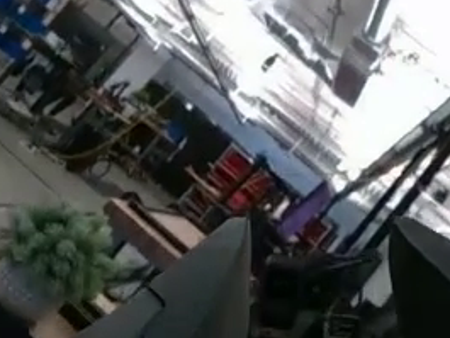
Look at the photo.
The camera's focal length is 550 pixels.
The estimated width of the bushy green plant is 9.4 cm.
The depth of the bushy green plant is 64.5 cm.
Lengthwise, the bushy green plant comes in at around 13.9 cm.
